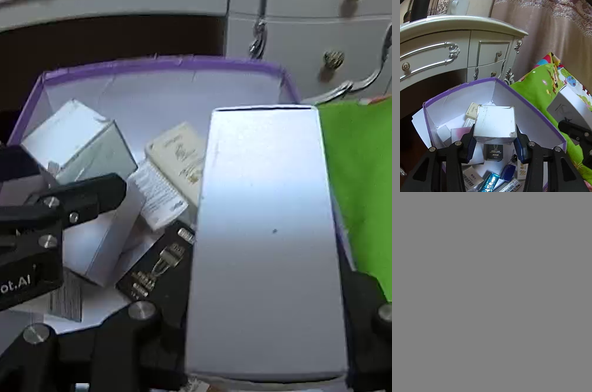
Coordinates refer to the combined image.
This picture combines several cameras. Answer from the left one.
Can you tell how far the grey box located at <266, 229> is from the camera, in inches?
It's about 3.5 in away.
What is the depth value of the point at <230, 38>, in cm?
Roughly 41.1 cm.
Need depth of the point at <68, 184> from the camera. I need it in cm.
Roughly 15.3 cm from the viewpoint.
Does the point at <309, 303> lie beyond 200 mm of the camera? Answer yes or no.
no
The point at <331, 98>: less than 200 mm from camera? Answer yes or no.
no
